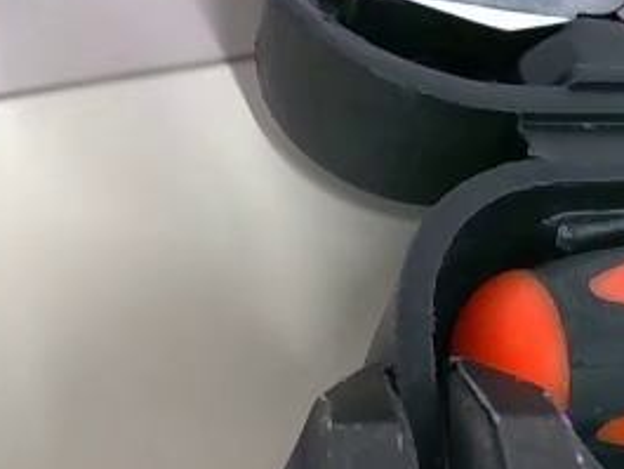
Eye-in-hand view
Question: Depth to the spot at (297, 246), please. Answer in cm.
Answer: 15.2

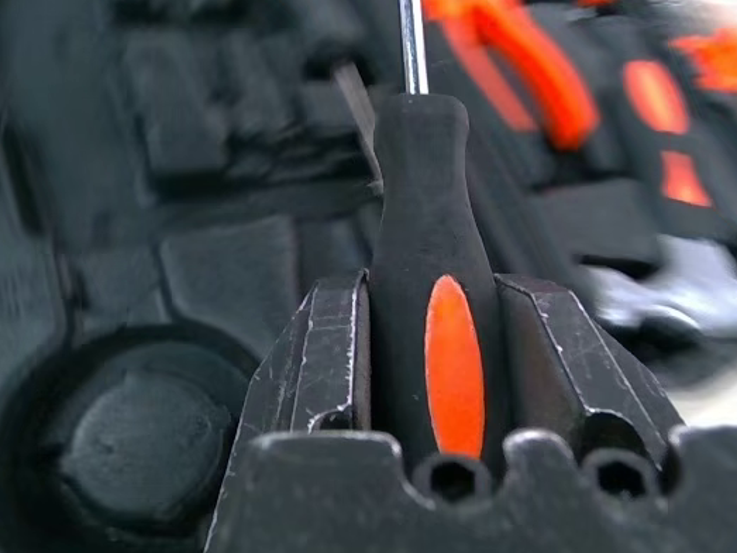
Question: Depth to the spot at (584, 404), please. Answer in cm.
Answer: 6.0

